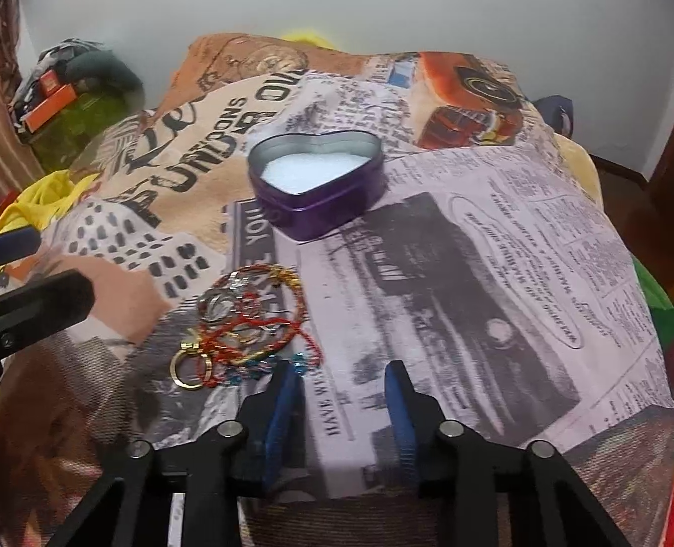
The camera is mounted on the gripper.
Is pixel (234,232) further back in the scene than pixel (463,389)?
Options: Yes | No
Yes
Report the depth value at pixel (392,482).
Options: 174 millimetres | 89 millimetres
89 millimetres
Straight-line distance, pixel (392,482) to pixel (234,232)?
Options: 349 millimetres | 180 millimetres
180 millimetres
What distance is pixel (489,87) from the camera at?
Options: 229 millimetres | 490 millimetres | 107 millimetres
490 millimetres
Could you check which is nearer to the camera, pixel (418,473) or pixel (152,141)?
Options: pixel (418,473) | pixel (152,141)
pixel (418,473)
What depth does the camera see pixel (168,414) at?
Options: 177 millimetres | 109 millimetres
109 millimetres
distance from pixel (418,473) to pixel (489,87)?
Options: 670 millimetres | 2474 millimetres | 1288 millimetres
670 millimetres
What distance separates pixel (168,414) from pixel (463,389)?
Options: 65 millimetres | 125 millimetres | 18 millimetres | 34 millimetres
125 millimetres
